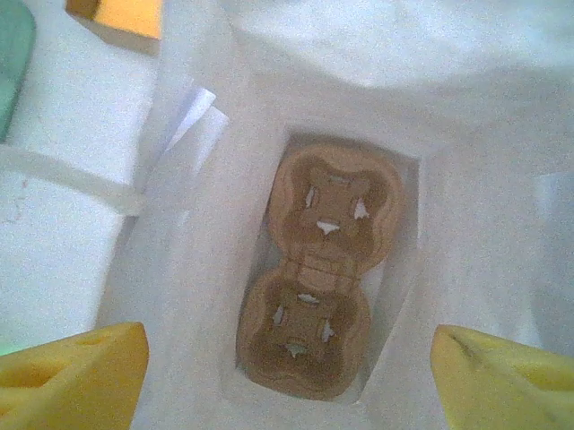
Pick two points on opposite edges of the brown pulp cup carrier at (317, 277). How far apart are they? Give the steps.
Actual size ~ 20.9 cm
Opposite edges: (289, 393), (350, 147)
Size in the image = sqrt((350 - 289)**2 + (393 - 147)**2) = 253 px
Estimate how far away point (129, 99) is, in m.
0.361
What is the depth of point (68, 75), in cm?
36.8
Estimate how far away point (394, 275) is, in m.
0.311
